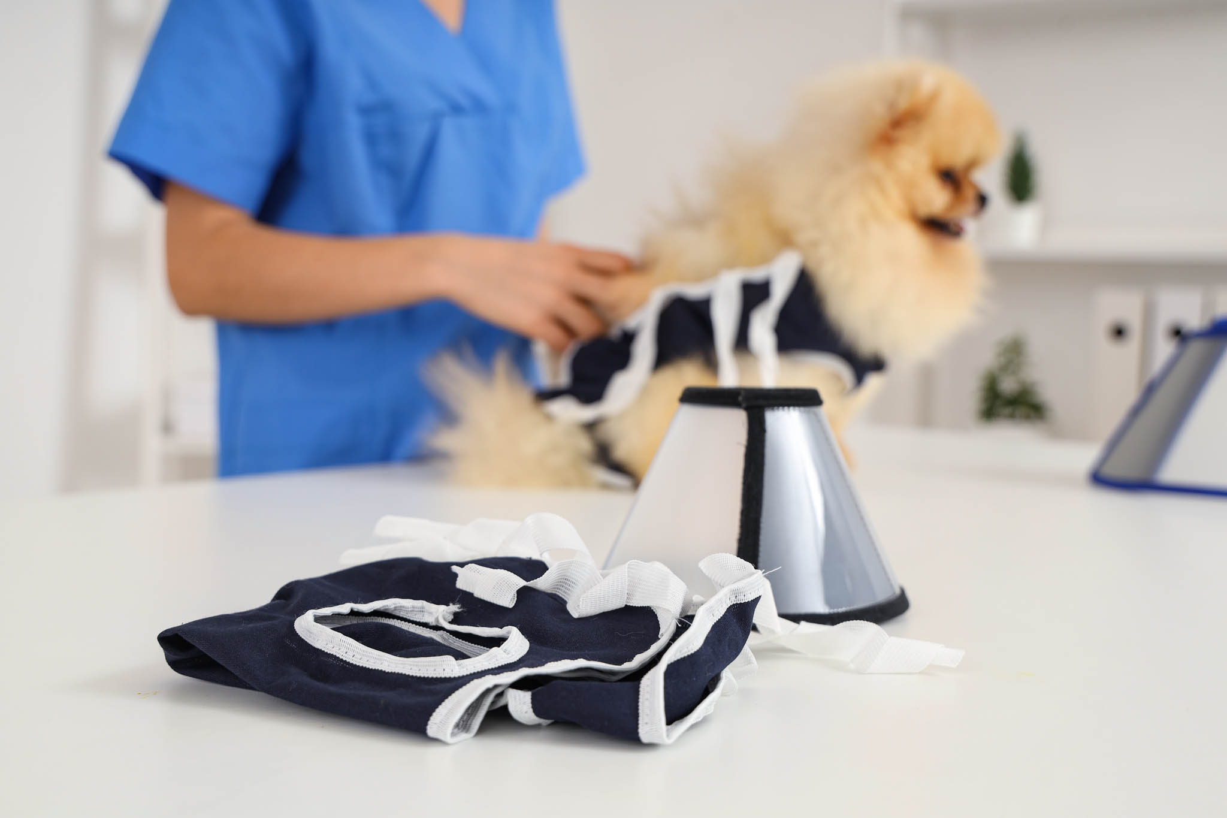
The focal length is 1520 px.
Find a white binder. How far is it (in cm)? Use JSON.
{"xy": [1115, 355], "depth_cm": 254.3}
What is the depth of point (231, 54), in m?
1.410
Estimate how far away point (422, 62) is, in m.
1.499
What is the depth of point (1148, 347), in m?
2.521
